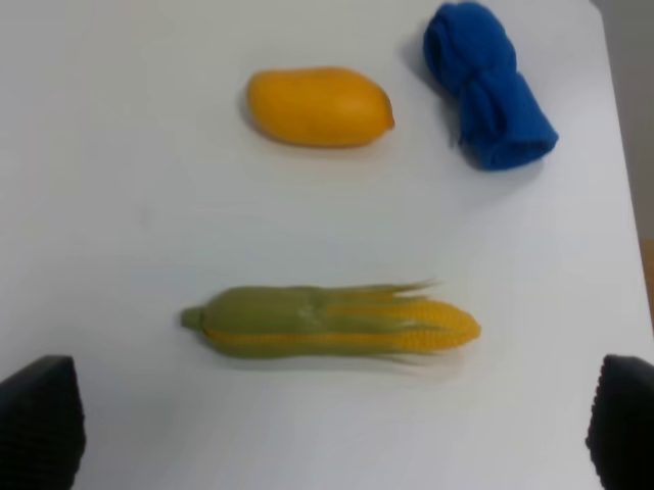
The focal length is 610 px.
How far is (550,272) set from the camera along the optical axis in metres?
0.47

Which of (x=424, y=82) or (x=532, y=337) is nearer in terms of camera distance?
(x=532, y=337)

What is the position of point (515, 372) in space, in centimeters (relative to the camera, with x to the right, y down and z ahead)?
(13.4, 8.7, 43.6)

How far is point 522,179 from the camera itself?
0.52 meters

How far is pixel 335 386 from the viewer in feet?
1.39

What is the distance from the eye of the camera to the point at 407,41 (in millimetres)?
585

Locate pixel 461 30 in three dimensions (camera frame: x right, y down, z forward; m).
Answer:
(0.112, -0.180, 0.510)

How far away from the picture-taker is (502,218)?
19.55 inches

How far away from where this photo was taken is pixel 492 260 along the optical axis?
47.8cm

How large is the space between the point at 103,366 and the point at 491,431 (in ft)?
0.87

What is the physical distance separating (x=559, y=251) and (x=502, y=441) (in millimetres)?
159

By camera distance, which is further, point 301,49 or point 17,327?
point 301,49

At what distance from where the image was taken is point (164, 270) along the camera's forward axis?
459 millimetres

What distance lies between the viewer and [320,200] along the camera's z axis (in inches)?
19.53

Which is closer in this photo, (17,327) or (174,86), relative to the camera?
(17,327)

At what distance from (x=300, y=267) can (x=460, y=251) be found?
0.12 m

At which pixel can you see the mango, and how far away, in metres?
[319, 107], 0.474 metres

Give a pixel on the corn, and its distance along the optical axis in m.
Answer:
(332, 322), 0.408 m

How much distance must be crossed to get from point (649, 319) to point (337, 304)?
0.24 meters
